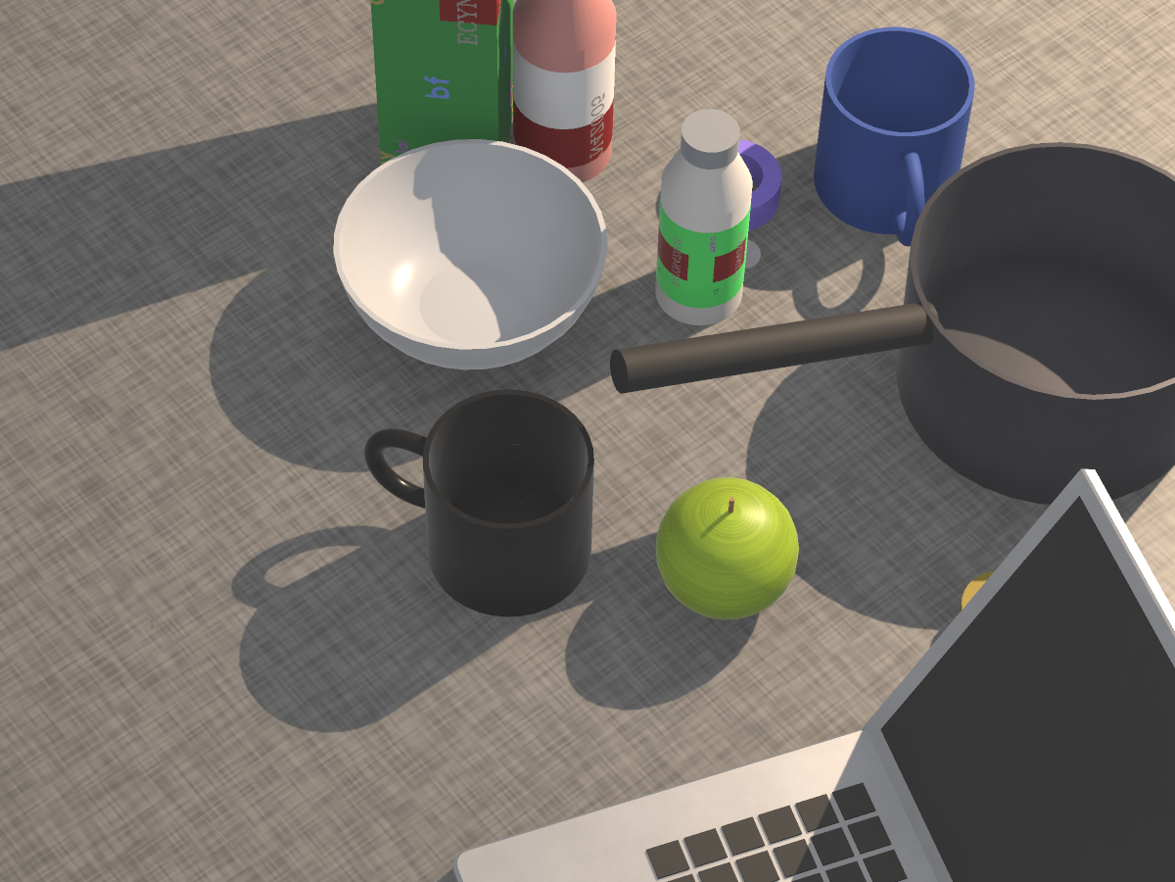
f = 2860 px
Q1. Tell me the distance from the camera to the mug seen at (500, 482). Tell me briefly.
A1. I'd estimate 1.49 meters.

Q2. How much distance separates the camera from the bowl seen at (470, 252)? Tell me briefly.
A2. About 1.58 meters from the camera.

Q3. Could you work out the distance between the bowl seen at (470, 252) and the mug seen at (500, 482)? Tell me briefly.
A3. Around 0.16 meters, point to point.

